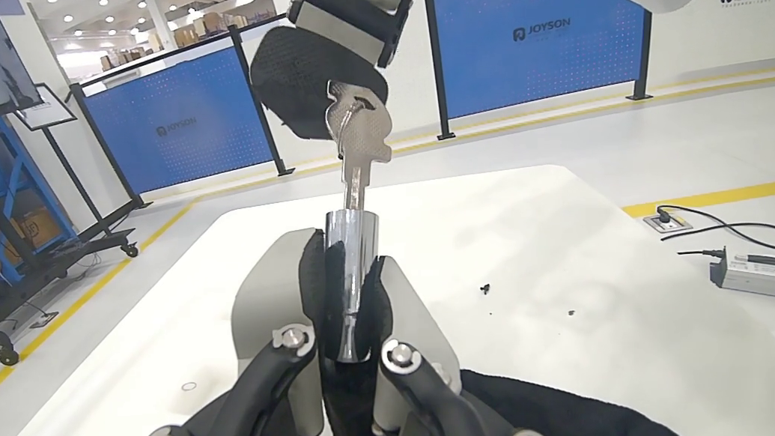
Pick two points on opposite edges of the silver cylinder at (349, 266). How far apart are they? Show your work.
Actual size ≈ 4.8 cm
Edges: (345, 361), (352, 209)
Apparent size = √((352 - 345)² + (361 - 209)²) = 152 px
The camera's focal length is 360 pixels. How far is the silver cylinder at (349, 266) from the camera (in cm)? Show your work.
Distance from the camera = focal length × actual size / apparent size = 360 × 4.8 / 152 = 11.4 cm
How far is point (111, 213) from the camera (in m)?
3.23
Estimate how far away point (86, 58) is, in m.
3.70
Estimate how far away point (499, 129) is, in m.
2.81
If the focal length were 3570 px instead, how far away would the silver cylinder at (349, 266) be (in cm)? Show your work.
Distance from the camera = focal length × actual size / apparent size = 3570 × 4.8 / 152 = 112.7 cm
